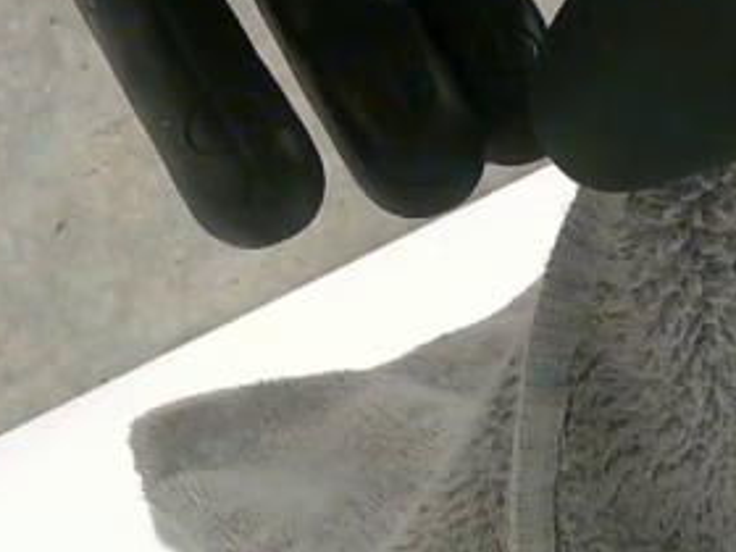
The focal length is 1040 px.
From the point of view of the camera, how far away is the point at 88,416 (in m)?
0.64

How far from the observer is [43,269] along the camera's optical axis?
66.1cm

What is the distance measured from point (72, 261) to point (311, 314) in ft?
0.49

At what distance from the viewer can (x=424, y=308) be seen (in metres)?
0.58

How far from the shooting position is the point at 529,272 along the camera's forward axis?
22.18 inches

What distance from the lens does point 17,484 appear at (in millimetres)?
588

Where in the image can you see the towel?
(666, 377)

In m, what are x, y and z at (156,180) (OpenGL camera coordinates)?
(-0.128, 0.060, -0.666)

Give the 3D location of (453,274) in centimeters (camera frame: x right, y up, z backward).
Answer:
(5.1, 0.1, -60.7)

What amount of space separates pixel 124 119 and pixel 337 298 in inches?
6.63

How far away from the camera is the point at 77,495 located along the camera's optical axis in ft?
1.79

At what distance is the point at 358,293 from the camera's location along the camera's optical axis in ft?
2.12

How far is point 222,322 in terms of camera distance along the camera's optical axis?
2.278 feet
